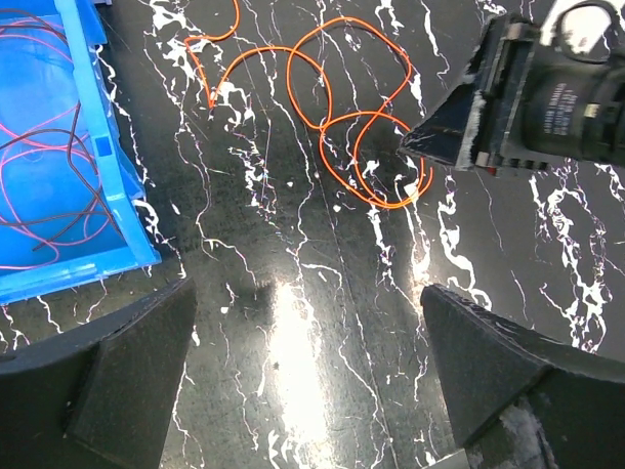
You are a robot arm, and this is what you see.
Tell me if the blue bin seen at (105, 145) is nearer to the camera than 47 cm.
Yes

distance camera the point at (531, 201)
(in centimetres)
Its depth is about 42.7 cm.

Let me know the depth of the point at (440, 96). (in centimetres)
41.5 cm, roughly.

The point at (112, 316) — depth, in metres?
0.104 m, roughly.

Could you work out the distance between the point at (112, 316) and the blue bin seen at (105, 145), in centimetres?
Somewhere around 15.8 cm.

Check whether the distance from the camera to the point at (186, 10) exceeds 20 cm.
Yes

